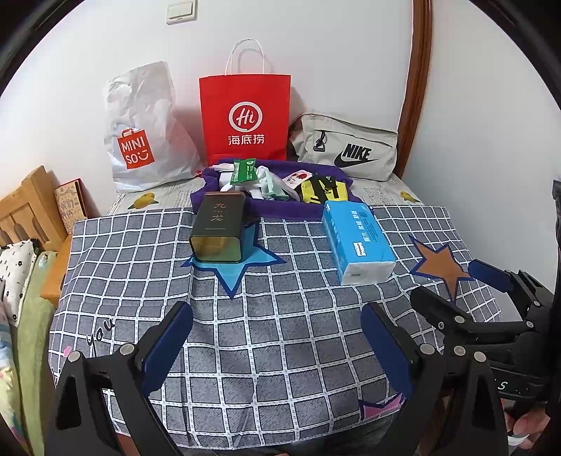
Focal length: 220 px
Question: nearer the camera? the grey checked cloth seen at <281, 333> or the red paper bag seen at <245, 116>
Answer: the grey checked cloth

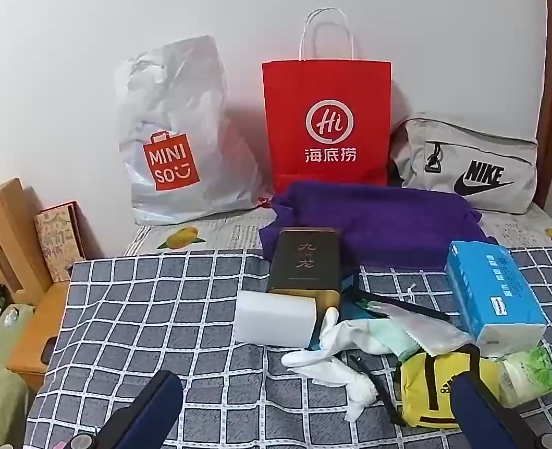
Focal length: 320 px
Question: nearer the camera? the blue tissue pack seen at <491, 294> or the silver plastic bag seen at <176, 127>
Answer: the blue tissue pack

